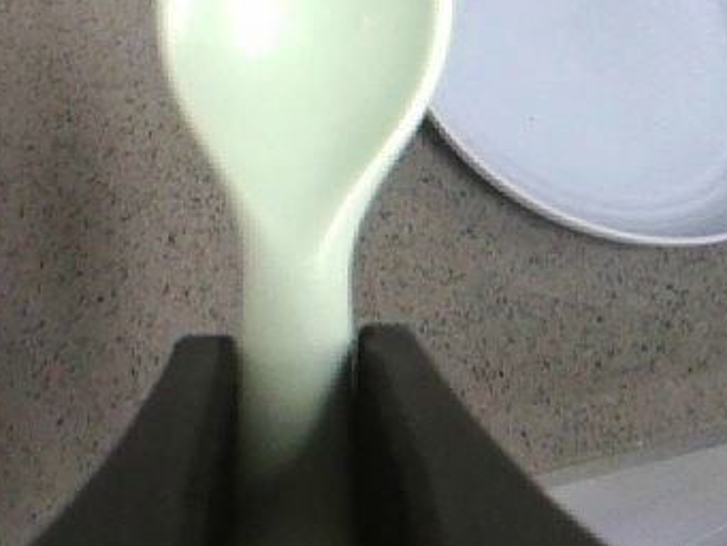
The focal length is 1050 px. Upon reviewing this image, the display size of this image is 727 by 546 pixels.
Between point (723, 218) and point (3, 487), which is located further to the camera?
point (723, 218)

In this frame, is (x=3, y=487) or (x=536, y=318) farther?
(x=536, y=318)

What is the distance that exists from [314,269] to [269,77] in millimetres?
24

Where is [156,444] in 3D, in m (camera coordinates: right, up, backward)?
(-0.018, -0.015, -0.092)

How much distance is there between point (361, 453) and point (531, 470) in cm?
34.3

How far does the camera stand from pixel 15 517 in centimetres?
38.7

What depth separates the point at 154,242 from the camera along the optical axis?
1.466 feet

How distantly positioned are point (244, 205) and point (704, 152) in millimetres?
447

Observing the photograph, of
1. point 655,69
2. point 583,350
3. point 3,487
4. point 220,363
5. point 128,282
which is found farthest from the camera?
point 655,69

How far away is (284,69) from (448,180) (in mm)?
374

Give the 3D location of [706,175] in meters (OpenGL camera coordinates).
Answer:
(0.165, 0.048, -0.518)

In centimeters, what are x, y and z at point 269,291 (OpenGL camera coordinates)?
(-1.0, -0.2, -11.5)

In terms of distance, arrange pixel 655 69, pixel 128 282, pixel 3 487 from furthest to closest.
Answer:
pixel 655 69
pixel 128 282
pixel 3 487

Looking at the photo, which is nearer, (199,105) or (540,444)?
(199,105)

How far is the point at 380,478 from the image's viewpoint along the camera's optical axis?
10.0cm

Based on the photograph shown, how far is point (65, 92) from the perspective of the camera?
0.471 meters

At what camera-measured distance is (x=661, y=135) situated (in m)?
0.525

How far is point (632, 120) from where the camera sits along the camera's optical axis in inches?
20.68

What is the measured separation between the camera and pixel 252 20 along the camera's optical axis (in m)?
0.124

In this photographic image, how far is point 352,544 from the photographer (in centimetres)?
11.3

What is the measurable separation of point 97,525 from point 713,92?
51.7 centimetres

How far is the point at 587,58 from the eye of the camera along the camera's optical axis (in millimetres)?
537
